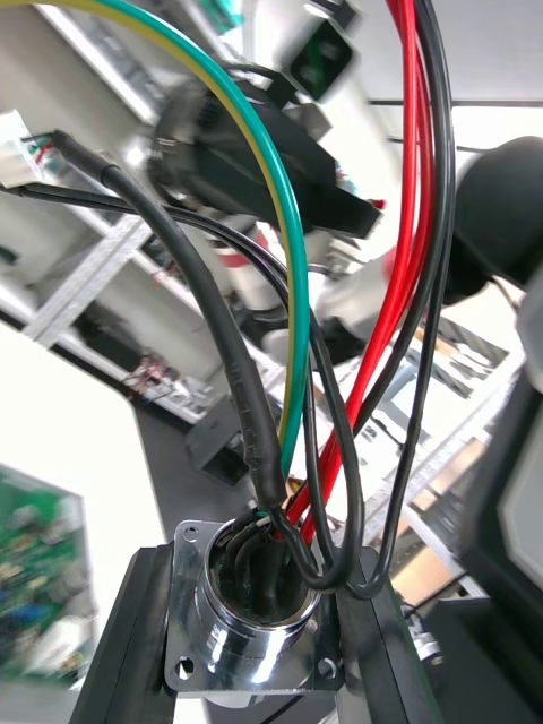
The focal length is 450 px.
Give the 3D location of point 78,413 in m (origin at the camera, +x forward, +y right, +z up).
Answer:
(0.791, -0.338, -0.095)

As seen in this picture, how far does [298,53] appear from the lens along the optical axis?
0.915 ft

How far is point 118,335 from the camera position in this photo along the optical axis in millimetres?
2676

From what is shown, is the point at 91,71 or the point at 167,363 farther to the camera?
the point at 167,363

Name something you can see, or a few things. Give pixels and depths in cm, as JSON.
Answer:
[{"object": "flanged socket", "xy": [248, 620], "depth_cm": 8.9}]

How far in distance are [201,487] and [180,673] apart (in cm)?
277.0

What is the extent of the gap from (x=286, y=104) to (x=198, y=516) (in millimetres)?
2344

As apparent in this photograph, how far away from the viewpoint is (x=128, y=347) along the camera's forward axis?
2.660 meters

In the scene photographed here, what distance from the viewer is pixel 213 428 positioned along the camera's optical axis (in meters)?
3.067

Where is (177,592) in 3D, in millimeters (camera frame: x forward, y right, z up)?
(100, -21, -53)

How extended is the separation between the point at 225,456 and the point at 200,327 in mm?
994

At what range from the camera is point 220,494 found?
2.859 meters

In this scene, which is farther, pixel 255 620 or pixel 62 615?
pixel 62 615

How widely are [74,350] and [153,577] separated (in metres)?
2.657

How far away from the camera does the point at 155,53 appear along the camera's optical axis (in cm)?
246.4

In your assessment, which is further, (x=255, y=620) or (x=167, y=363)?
(x=167, y=363)

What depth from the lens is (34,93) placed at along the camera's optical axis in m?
2.379

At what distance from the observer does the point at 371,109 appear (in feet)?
10.494
